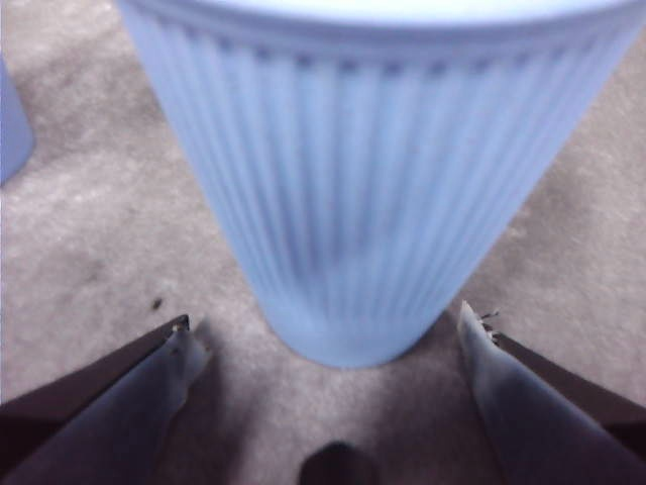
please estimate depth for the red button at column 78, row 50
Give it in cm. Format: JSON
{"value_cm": null}
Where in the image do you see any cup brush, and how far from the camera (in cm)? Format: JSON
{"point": null, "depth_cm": null}
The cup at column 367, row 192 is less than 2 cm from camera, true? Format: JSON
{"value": false}
